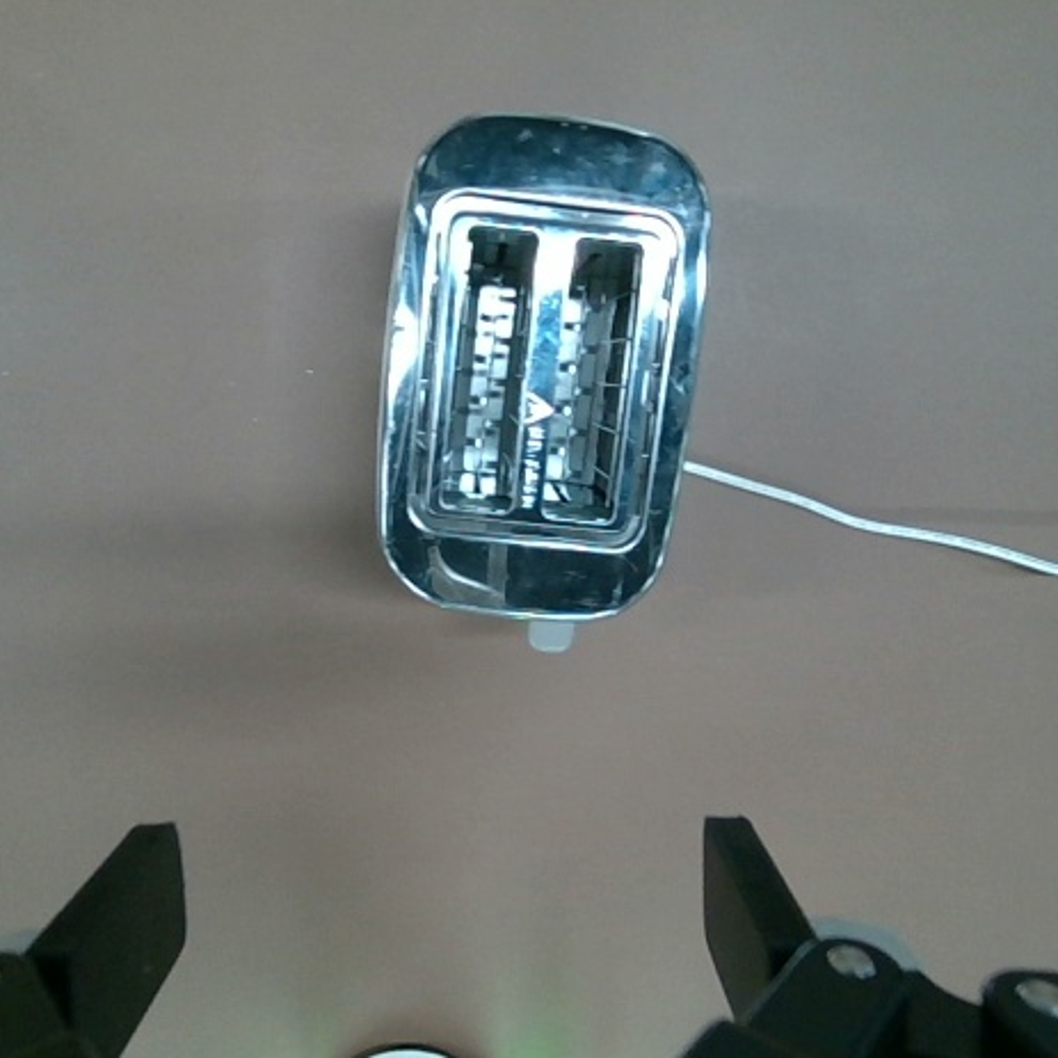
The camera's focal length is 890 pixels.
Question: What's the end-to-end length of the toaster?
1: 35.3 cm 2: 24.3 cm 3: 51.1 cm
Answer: 2

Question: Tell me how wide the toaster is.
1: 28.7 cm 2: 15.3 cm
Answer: 2

